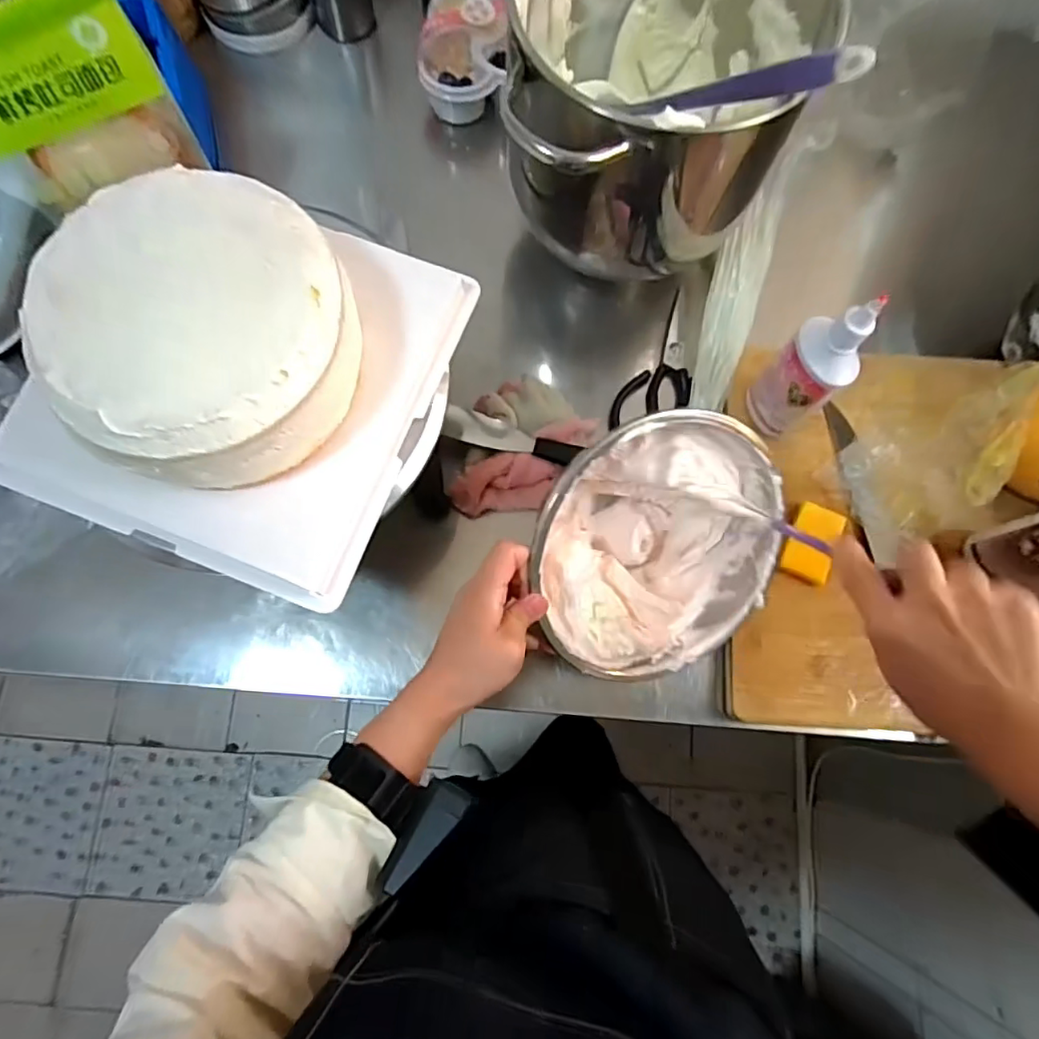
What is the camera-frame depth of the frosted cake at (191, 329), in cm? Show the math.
Edge pixels: (19, 327), (360, 327)
Physical size across the line of sight ≈ 21.5 cm
Size in the image = 360 - 19 = 341 px
Focal length ≈ 580 px
Distance = focal length * physical size / size in the image = 580 * 21.5 / 341 = 36.6 cm
